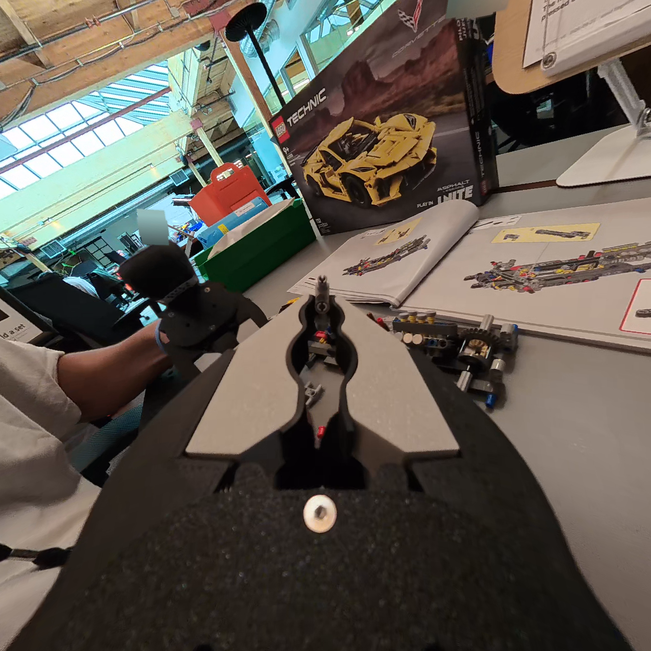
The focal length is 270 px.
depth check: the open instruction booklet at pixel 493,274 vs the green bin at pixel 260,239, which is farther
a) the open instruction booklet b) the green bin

b

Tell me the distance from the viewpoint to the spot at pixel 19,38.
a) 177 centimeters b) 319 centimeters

b

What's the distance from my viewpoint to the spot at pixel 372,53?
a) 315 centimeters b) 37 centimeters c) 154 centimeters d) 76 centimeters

b

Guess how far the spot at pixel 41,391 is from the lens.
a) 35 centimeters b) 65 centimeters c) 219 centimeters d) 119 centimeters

a

